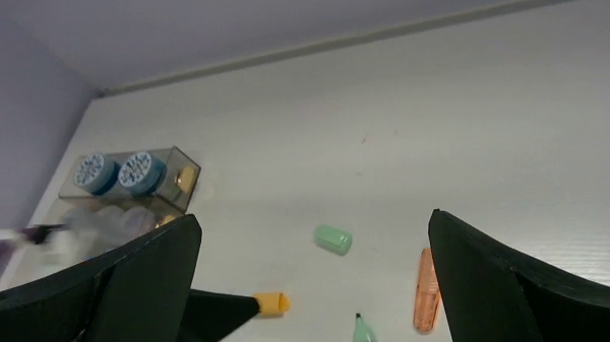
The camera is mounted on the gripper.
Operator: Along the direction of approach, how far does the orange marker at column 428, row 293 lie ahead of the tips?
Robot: I'd say 8.4 centimeters.
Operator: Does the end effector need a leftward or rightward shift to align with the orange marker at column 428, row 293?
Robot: The orange marker at column 428, row 293? right.
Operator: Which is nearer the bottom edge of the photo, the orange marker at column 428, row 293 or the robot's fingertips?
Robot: The orange marker at column 428, row 293 is closer to the bottom edge than the robot's fingertips.
